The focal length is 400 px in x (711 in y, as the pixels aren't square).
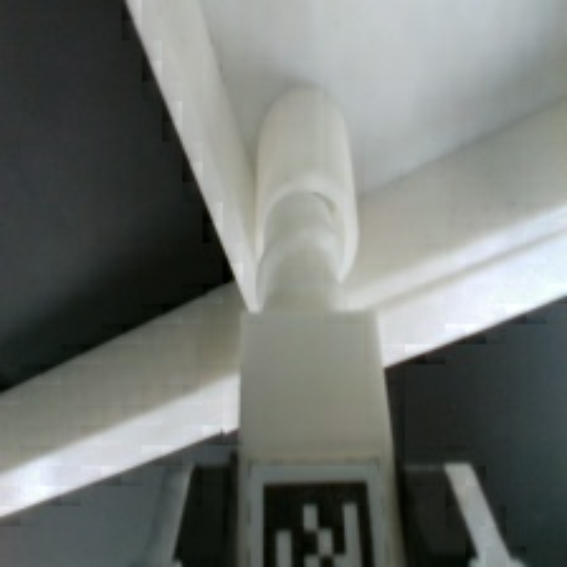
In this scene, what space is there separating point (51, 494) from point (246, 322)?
0.171 m

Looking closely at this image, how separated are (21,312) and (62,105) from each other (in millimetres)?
78

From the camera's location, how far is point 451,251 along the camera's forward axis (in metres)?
0.134

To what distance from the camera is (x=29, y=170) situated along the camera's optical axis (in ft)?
0.499

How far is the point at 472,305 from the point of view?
0.143 metres

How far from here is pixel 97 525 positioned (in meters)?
0.286

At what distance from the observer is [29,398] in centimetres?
20.3

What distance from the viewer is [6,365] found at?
204 mm

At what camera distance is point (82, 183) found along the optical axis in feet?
0.508

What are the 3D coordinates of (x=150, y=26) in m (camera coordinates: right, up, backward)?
(-0.033, 0.035, -0.098)

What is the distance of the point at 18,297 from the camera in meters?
0.183

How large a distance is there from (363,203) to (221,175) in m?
0.061

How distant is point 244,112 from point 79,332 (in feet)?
0.367

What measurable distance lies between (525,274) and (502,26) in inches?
1.85

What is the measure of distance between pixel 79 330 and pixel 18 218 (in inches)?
1.66

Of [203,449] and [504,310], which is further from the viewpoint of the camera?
[203,449]

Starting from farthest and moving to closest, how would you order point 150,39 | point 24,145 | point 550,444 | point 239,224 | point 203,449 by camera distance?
point 550,444 → point 203,449 → point 24,145 → point 239,224 → point 150,39

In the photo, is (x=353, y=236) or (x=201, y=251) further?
(x=201, y=251)

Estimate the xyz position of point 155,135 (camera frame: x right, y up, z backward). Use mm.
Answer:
(-48, 29, -146)

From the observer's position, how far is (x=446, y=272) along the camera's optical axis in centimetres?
13.7

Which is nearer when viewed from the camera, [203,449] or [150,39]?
[150,39]

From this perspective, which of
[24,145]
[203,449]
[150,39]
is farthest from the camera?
[203,449]

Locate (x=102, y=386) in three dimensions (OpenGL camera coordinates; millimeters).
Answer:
(-86, -28, -187)
